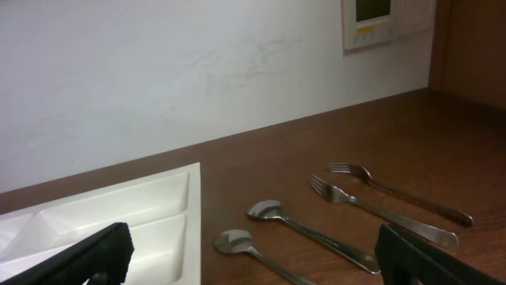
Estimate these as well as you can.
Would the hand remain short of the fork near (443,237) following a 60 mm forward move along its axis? yes
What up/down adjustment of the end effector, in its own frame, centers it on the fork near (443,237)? 138 mm down
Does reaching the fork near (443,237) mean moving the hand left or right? right
